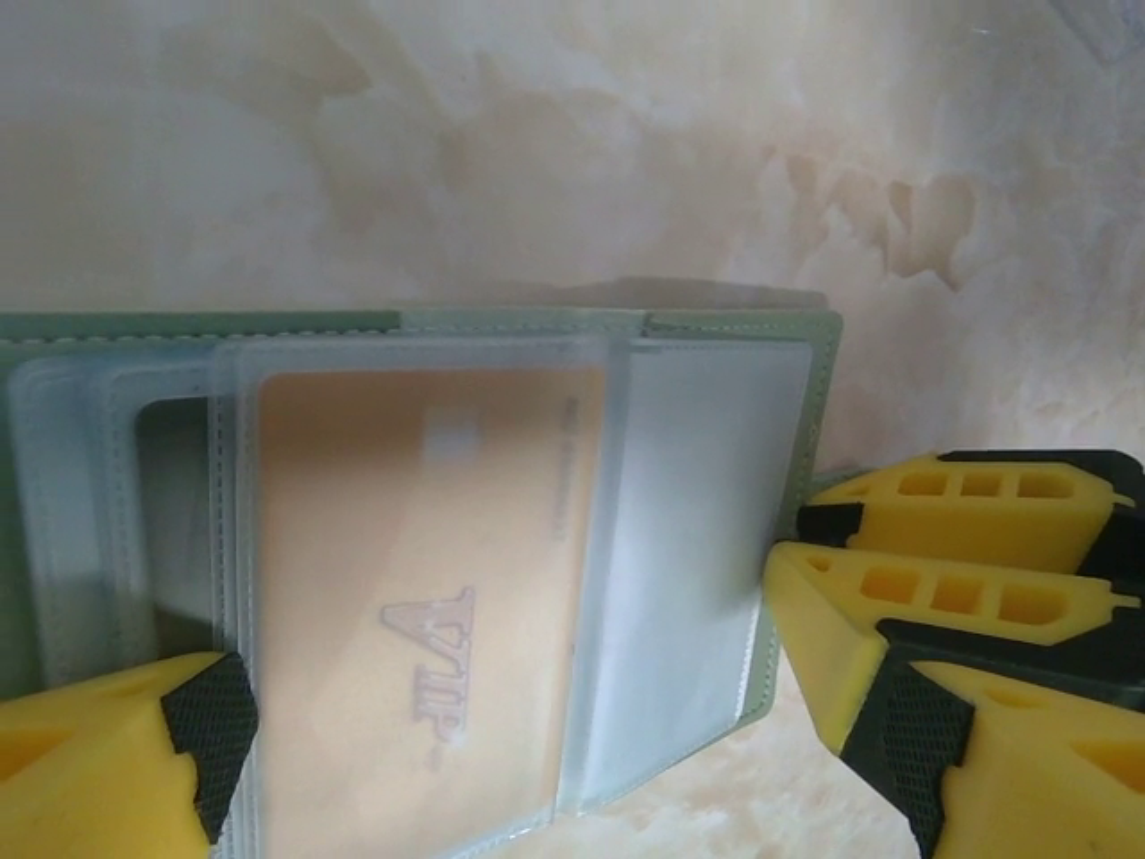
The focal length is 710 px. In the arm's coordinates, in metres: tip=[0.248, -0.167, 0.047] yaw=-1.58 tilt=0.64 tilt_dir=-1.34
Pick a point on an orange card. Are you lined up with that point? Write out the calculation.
Orange card: at (432, 593)
Where the gripper would land if lowered straight down: (462, 597)
Error right in the picture ≈ -0.006 m
Error up in the picture ≈ 0.003 m
Picture right, in the arm's axes = (cos(yaw), sin(yaw)) = (cos(-1.58), sin(-1.58)) = (-0.009, -1.000)
Picture up, in the arm's axes = (-sin(yaw), cos(yaw)) = (1.000, -0.009)
Move = error right * picture right + error up * picture up = -0.006 * (-0.009, -1.000) + 0.003 * (1.000, -0.009) = (0.003, 0.006) m
New position = tip + move = (0.248, -0.167) + (0.003, 0.006) = (0.251, -0.161) m
Length of the move = sqrt(0.003^2 + 0.006^2) = 0.007 m
Lined up (within 0.02 m)? 0.007 < 0.02, so yes
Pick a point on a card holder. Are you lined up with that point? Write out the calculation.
Card holder: at (800, 412)
Where the gripper would land if lowered straight down: (462, 597)
Error right in the picture ≈ 0.086 m
Error up in the picture ≈ 0.018 m
Picture right, in the arm's axes = (cos(yaw), sin(yaw)) = (cos(-1.58), sin(-1.58)) = (-0.009, -1.000)
Picture up, in the arm's axes = (-sin(yaw), cos(yaw)) = (1.000, -0.009)
Move = error right * picture right + error up * picture up = 0.086 * (-0.009, -1.000) + 0.018 * (1.000, -0.009) = (0.017, -0.086) m
New position = tip + move = (0.248, -0.167) + (0.017, -0.086) = (0.265, -0.253) m
Length of the move = sqrt(0.017^2 + (-0.086)^2) = 0.088 m
Lined up (within 0.02 m)? 0.088 >= 0.02, so no
